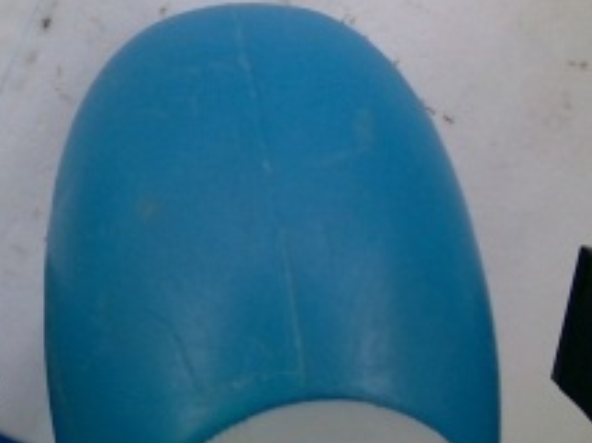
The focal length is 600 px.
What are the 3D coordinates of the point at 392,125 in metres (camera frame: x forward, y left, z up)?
(0.064, -0.010, 0.010)

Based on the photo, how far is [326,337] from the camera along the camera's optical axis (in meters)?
0.05

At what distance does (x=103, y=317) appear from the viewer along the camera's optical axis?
54 mm

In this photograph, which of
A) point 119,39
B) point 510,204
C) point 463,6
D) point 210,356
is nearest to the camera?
point 210,356

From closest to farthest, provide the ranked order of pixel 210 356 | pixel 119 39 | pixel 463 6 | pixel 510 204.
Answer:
pixel 210 356
pixel 119 39
pixel 463 6
pixel 510 204

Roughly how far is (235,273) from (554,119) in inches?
8.50

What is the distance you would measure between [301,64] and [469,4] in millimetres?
180

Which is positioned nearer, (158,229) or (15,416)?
(158,229)

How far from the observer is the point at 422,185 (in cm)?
6.3

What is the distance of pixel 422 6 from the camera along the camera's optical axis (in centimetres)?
21.9

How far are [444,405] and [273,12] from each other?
0.147ft

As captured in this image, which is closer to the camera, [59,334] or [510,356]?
[59,334]

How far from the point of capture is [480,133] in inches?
9.24

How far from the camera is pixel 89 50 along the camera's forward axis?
0.654ft

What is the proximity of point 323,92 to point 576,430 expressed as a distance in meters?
0.28

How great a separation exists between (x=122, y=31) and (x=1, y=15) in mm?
40

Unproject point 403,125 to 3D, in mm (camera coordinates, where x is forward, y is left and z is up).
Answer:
(65, -11, 10)

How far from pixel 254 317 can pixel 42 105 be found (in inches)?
6.99

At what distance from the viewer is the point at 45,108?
201mm

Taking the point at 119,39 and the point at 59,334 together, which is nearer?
the point at 59,334

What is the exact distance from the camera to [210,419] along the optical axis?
0.162ft

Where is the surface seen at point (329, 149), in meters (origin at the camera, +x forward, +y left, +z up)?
(0.059, -0.003, 0.007)

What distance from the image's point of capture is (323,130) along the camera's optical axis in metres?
0.06
